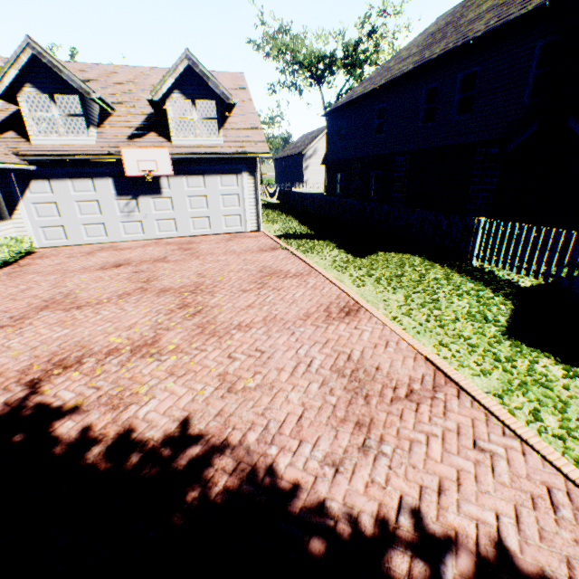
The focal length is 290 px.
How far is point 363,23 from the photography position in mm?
32031

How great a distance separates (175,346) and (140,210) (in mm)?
9672

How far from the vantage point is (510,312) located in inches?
244

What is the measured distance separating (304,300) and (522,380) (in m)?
4.20

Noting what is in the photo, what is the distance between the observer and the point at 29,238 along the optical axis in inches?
463

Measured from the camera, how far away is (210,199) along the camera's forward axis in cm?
1327

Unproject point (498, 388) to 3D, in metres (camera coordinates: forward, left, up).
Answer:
(4.36, -3.15, -1.49)

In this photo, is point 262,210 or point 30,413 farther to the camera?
point 262,210

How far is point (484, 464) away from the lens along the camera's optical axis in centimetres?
327

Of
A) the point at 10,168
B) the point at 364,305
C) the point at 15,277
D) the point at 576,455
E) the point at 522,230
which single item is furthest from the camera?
the point at 10,168

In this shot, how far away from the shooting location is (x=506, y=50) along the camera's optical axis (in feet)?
32.3

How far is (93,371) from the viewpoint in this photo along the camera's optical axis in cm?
465

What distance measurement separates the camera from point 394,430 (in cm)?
366

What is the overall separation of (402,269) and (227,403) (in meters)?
6.37

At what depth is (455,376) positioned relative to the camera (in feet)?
14.5

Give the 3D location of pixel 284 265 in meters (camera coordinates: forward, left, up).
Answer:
(9.31, 0.16, 0.77)

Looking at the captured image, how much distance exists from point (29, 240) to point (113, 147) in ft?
16.0

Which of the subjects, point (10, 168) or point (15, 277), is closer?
point (15, 277)

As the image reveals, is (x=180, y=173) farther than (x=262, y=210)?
No

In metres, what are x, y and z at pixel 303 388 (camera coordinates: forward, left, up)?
(4.29, -0.21, -1.47)

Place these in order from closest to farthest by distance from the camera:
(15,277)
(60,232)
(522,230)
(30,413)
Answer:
(30,413)
(522,230)
(15,277)
(60,232)

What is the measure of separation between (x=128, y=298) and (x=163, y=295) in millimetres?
809

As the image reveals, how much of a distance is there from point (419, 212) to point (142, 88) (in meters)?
14.1
